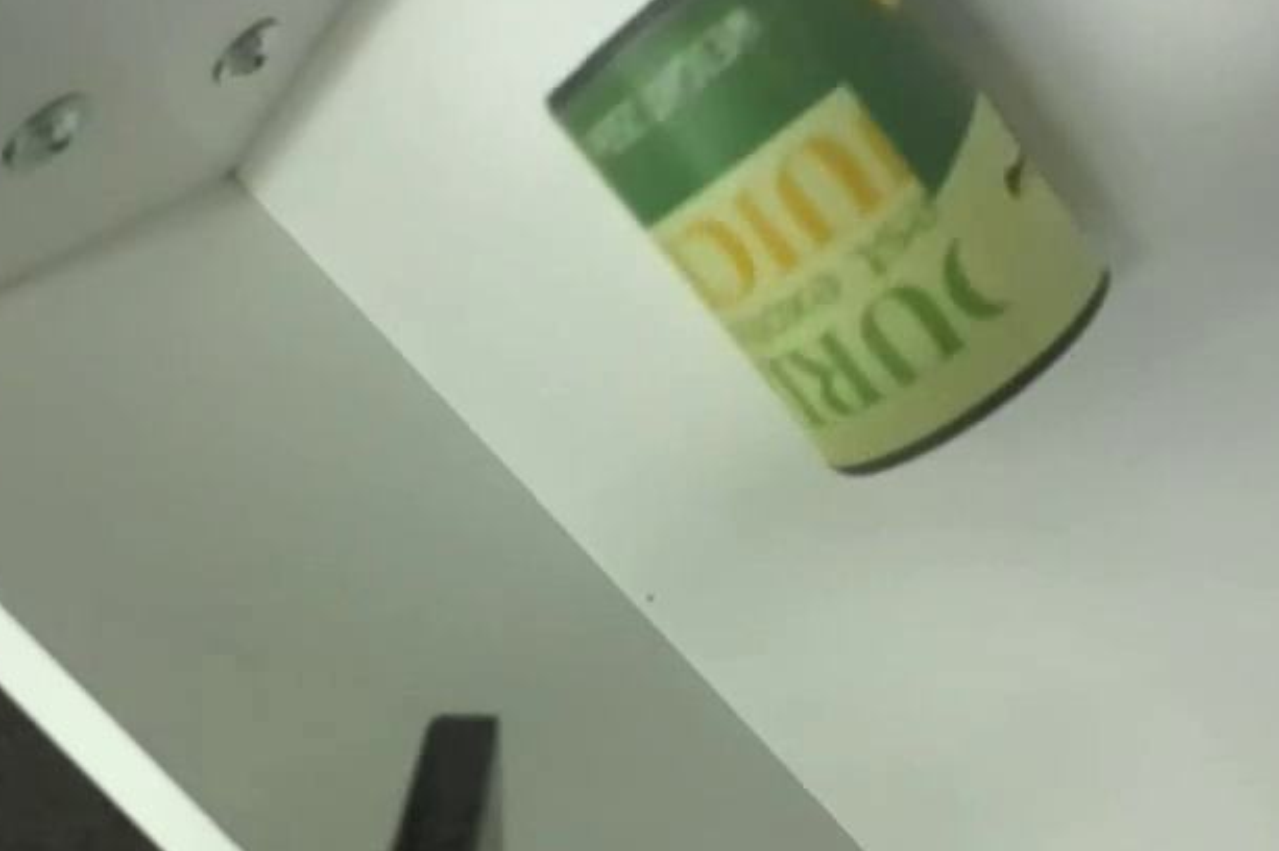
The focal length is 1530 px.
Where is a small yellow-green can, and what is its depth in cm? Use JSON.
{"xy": [833, 197], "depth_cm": 17.3}
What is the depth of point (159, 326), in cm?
24.0
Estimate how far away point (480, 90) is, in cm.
23.8
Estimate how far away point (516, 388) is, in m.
0.266
